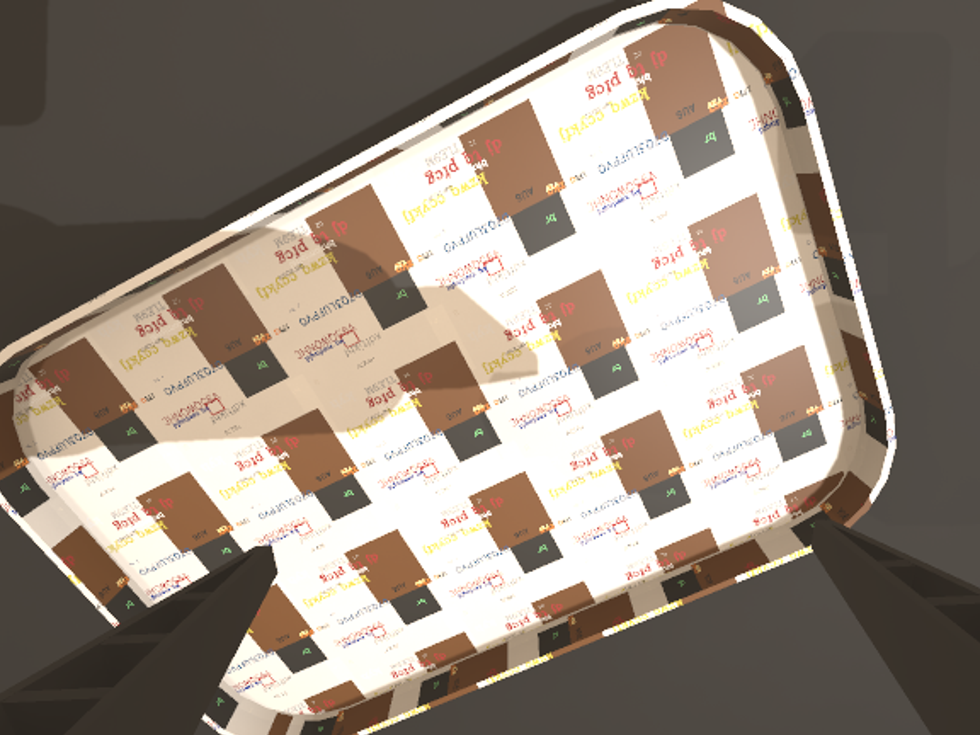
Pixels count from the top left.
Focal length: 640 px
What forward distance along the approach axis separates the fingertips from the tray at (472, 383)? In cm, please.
10.6
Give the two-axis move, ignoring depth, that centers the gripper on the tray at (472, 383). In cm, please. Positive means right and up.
(-2.3, +0.4)
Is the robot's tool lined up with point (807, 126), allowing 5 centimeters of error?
No
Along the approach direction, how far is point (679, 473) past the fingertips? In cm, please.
10.9
